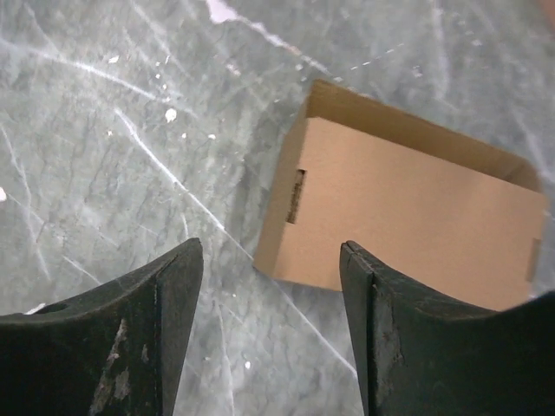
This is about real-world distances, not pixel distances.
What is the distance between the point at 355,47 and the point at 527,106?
178mm

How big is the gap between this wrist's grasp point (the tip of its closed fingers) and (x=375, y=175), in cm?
8.0

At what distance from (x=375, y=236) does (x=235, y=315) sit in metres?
0.11

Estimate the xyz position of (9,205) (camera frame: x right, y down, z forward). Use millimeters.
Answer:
(-155, 0, 191)

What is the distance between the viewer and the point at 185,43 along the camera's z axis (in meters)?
0.22

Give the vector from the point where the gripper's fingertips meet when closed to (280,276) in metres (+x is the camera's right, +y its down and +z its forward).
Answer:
(0.001, 0.020, 0.028)

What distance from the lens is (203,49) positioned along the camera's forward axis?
0.738ft

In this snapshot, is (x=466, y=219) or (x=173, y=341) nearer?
(x=173, y=341)

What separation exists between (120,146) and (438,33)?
264 mm

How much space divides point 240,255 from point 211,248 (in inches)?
0.79

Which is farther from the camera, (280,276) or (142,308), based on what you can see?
(280,276)

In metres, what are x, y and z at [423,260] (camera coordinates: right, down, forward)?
(0.084, 0.033, 0.205)

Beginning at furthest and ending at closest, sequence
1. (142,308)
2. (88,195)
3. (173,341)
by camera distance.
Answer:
(88,195) > (173,341) > (142,308)

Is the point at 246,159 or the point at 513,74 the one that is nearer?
the point at 246,159

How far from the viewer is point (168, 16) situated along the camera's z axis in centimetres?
21.9

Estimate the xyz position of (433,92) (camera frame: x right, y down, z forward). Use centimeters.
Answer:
(12.2, -9.3, 27.8)

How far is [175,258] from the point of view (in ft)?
0.39

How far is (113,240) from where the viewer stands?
206mm

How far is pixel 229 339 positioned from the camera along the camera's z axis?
0.22m

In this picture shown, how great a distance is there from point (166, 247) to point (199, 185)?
4.4 centimetres

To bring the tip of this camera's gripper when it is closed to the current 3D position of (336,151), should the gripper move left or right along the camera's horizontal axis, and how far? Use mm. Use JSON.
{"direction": "right", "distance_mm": 32}

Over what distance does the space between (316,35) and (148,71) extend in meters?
0.12

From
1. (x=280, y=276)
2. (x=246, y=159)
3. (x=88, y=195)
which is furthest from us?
(x=246, y=159)

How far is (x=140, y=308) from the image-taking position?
0.281 feet

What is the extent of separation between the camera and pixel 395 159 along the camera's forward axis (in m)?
0.20

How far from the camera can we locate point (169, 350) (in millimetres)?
107

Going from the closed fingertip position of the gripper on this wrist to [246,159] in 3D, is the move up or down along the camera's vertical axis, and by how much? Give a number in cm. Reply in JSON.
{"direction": "up", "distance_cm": 4.8}
